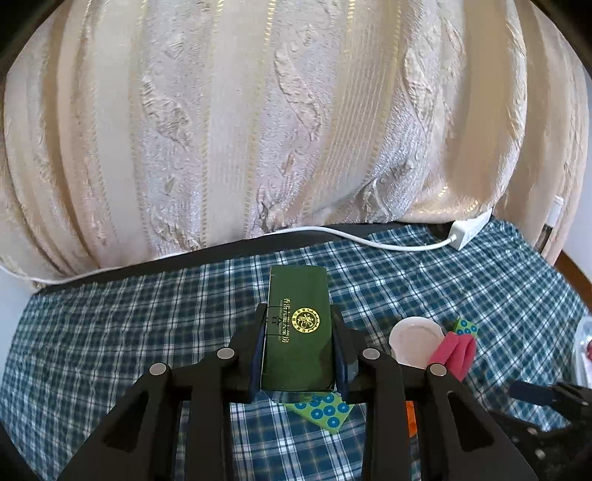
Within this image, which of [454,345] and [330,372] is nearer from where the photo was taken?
[330,372]

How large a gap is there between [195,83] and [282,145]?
14.3 centimetres

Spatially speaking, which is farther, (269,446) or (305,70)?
(305,70)

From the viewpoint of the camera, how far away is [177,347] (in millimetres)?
214

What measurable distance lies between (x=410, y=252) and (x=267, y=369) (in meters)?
0.308

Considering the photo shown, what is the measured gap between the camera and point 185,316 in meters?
0.249

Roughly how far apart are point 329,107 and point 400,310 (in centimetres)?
27.0

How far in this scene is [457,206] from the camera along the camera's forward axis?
1.049 ft

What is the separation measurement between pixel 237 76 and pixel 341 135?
6.05 inches

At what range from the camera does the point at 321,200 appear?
325 mm

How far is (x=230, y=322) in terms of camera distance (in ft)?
0.793

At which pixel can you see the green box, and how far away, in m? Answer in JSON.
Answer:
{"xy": [298, 333], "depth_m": 0.096}

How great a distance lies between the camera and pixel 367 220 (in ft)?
1.186

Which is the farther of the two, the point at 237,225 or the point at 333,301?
the point at 237,225

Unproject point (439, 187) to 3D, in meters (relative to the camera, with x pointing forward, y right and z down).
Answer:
(0.352, 0.262, -0.118)

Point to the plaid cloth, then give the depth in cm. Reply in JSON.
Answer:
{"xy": [130, 333], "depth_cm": 22.1}

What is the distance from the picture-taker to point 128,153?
21.2 centimetres

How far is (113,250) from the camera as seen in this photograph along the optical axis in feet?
0.998

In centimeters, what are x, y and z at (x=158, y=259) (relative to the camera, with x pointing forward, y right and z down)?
(34.2, -23.8, 1.4)
